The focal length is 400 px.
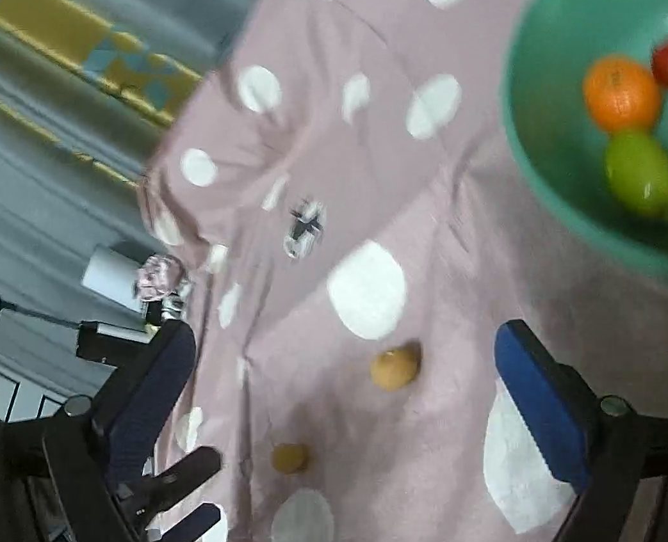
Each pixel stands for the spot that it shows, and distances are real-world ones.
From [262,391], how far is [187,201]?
44.8 cm

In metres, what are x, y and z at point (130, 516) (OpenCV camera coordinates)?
(-0.095, 0.120, 0.140)

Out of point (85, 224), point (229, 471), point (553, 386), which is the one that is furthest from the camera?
point (85, 224)

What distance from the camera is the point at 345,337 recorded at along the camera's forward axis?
299 millimetres

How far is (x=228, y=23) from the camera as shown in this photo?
779 millimetres

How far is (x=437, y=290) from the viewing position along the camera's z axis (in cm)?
24.0

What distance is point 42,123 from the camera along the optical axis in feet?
2.738

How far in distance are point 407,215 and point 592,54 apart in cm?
15.5

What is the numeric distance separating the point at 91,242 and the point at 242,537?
128.0 cm

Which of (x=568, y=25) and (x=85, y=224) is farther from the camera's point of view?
(x=85, y=224)

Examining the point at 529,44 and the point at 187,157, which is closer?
the point at 529,44

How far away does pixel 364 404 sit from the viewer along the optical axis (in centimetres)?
26.0

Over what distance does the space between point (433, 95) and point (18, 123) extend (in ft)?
4.128

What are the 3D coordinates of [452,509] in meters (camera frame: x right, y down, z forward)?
(0.058, 0.125, 0.168)

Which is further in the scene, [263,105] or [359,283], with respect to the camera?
[263,105]

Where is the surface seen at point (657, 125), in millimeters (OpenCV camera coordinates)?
(161, -65, 135)

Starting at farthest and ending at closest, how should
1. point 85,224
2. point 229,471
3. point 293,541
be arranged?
point 85,224
point 229,471
point 293,541

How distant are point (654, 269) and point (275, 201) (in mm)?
527

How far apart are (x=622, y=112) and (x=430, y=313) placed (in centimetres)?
16.1

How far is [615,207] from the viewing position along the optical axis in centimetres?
13.6

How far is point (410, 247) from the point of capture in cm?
25.8

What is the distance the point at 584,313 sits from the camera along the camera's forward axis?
0.141 meters

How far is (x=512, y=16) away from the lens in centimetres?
26.3
